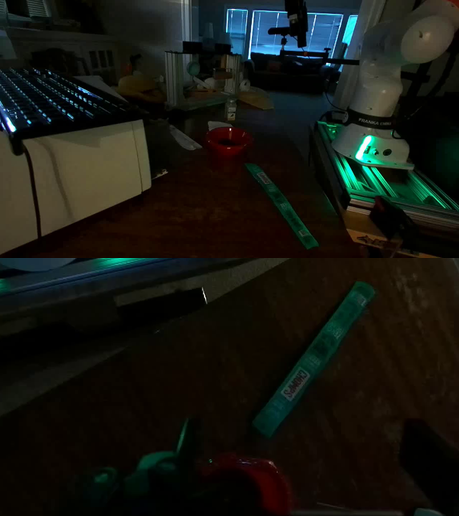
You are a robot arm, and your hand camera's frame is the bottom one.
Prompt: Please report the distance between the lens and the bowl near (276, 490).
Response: about 46.2 centimetres

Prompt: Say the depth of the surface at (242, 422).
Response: about 48.9 centimetres

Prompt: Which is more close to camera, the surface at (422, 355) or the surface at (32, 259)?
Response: the surface at (32, 259)

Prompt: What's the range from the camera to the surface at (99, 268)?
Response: about 44.1 centimetres

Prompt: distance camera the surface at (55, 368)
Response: about 110.5 centimetres

